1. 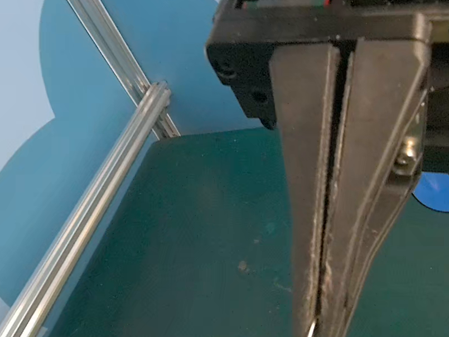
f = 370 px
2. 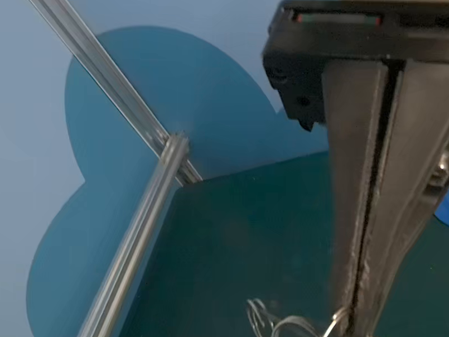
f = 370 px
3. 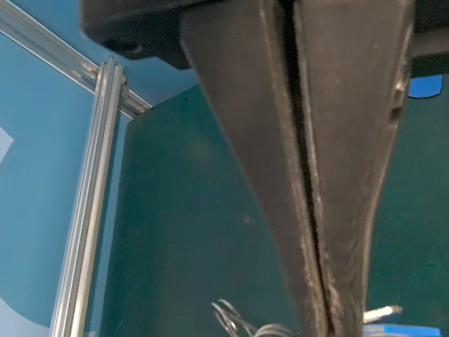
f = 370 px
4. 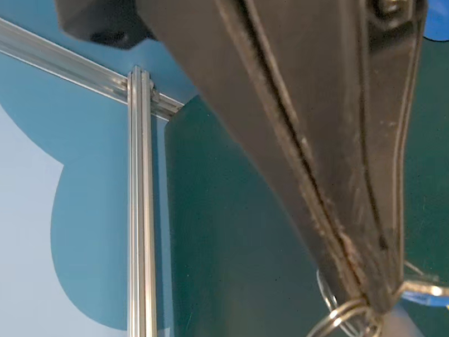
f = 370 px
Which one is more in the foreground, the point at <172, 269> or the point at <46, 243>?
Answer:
the point at <46, 243>
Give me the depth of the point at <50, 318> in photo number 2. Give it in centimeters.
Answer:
approximately 59.6 cm
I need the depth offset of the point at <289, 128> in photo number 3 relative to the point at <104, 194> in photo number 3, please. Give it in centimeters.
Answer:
approximately -57.9 cm
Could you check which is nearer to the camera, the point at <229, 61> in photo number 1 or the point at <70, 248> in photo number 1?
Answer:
the point at <229, 61> in photo number 1
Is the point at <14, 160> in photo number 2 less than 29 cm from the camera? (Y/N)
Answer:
N
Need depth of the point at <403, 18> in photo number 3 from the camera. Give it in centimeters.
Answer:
approximately 6.3 cm
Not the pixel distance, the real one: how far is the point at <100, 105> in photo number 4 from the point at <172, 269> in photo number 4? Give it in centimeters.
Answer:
approximately 30.4 cm
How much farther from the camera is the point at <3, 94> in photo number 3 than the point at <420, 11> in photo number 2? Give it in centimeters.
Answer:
53.1 cm
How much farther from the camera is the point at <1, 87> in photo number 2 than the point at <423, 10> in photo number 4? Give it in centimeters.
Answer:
51.5 cm
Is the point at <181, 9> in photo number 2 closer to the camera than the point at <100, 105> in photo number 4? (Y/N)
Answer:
Y
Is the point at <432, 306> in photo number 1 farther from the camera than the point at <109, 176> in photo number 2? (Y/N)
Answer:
N
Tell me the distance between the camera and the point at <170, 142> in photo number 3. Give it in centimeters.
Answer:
approximately 72.6 cm
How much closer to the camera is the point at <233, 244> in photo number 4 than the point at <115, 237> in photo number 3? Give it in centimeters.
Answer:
11.8 cm
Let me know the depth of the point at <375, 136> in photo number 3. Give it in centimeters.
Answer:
approximately 6.9 cm
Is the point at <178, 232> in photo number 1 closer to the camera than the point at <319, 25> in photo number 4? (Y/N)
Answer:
N
